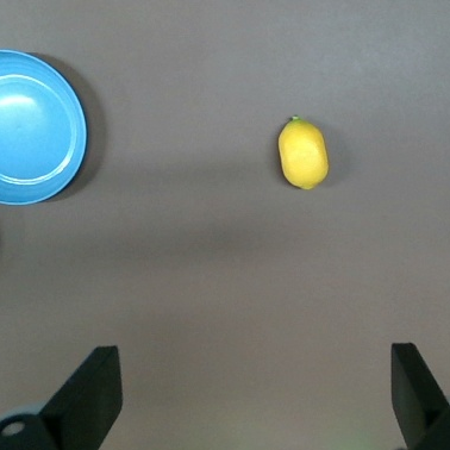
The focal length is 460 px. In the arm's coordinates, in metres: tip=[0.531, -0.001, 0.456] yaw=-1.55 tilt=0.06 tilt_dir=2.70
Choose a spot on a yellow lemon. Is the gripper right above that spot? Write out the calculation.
Yellow lemon: at (301, 139)
Spot straight below the gripper: (284, 173)
Gap right in the image ≈ 0.022 m
Gap up in the image ≈ 0.043 m
Image right, in the arm's axes = (cos(yaw), sin(yaw)) = (cos(-1.55), sin(-1.55)) = (0.021, -1.000)
Image up, in the arm's axes = (-sin(yaw), cos(yaw)) = (1.000, 0.021)
Move = gap right * image right + gap up * image up = 0.022 * (0.021, -1.000) + 0.043 * (1.000, 0.021) = (0.043, -0.021) m
Goal = tip + move = (0.531, -0.001) + (0.043, -0.021) = (0.574, -0.022) m
Distance to move = sqrt(0.043^2 + (-0.021)^2) = 0.048 m
Lined up (within 0.02 m)? 0.048 >= 0.02, so no
